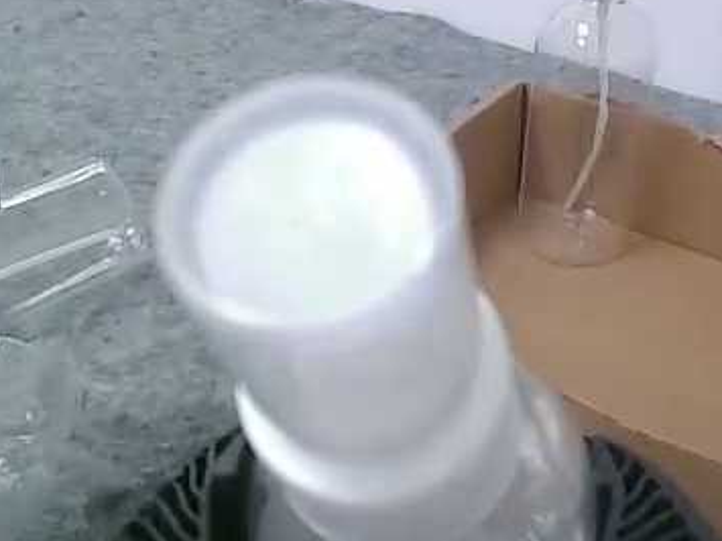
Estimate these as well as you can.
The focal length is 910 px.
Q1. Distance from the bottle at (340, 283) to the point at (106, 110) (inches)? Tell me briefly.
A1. Estimated: 16.5 in.

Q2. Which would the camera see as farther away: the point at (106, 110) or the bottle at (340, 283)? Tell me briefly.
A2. The point at (106, 110), I'd say.

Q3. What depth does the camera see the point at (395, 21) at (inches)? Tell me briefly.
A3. The point at (395, 21) sits about 21.8 in away.

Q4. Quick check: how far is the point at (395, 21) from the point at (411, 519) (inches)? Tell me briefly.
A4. Close to 19.3 in.

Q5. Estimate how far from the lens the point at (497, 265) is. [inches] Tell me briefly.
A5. Looks like 13.8 in.

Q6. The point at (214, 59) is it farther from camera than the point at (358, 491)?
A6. yep

